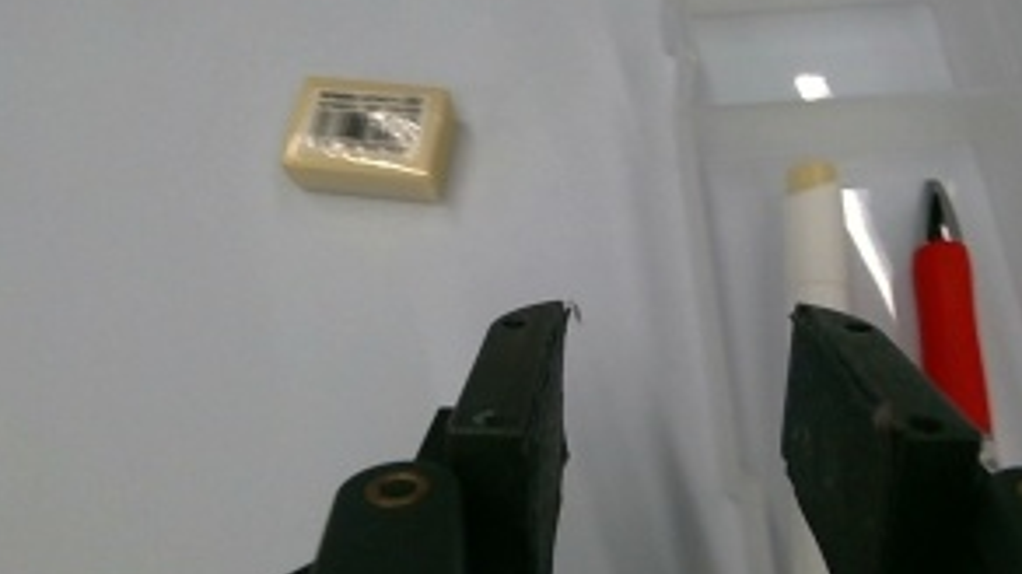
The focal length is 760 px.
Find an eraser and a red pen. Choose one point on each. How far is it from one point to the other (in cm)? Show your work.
Eraser: at (369, 138), depth ≈ 16.1 cm
Red pen: at (950, 316), depth ≈ 14.9 cm
Difference in the image plane ≈ 12.4 cm
Depth difference = 16.1 − 14.9 = 1.2 cm
Straight-line distance = √(difference in the image plane² + depth difference²) = √(12.4² + 1.2²) = 12.5 cm
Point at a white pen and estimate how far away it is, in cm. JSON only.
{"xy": [813, 264], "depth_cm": 15.8}
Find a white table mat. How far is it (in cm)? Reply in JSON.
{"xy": [85, 414], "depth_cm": 15.4}
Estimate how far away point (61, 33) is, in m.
0.188
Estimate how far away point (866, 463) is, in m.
0.076
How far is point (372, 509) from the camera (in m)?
0.066
